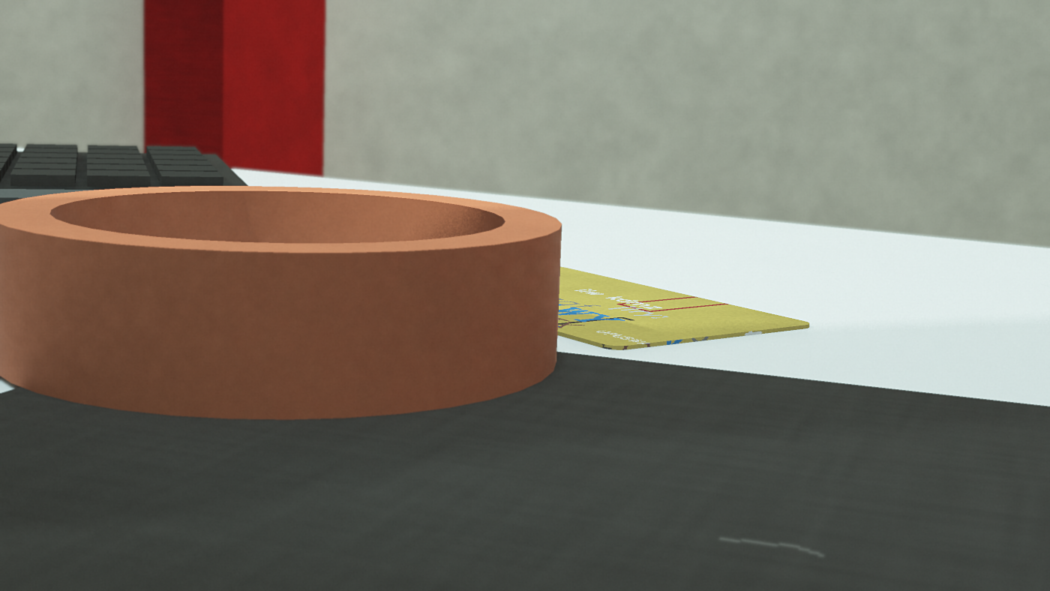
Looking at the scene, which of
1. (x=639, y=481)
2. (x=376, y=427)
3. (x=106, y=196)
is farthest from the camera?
(x=106, y=196)

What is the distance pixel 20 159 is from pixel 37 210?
0.20 m

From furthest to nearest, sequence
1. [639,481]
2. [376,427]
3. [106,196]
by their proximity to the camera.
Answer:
[106,196] → [376,427] → [639,481]

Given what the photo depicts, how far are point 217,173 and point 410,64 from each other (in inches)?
75.19

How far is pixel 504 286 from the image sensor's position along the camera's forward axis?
0.23 meters

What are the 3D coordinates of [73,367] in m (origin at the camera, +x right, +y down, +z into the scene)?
(-0.066, 0.011, 0.217)

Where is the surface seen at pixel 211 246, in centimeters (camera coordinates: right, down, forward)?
(-4.4, -0.7, 21.2)

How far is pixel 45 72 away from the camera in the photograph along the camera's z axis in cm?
224.1

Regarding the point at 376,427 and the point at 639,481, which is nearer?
the point at 639,481

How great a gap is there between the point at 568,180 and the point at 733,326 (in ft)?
6.73

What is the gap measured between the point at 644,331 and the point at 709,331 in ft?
0.04

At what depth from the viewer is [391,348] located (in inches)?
8.49

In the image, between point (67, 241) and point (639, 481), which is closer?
point (639, 481)

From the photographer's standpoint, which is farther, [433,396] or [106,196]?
[106,196]

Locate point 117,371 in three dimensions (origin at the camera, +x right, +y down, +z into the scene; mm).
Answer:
(-58, 11, 213)

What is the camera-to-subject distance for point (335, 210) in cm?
29.2

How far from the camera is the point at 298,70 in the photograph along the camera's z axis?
222.4 cm

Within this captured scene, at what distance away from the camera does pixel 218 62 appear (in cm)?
208.9

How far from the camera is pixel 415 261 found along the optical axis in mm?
215

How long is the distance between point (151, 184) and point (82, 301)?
195 mm

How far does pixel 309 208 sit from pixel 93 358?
0.08 meters

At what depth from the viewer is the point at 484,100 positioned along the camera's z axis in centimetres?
230.9

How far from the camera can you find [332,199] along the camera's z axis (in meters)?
0.29
